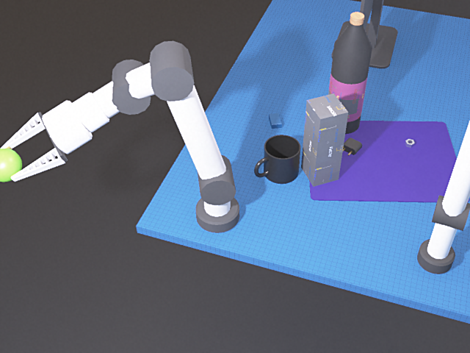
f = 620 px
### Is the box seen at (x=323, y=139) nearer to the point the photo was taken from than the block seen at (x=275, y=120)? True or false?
true

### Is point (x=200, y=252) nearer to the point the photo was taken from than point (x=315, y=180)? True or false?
false

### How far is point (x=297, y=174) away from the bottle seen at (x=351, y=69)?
0.27m

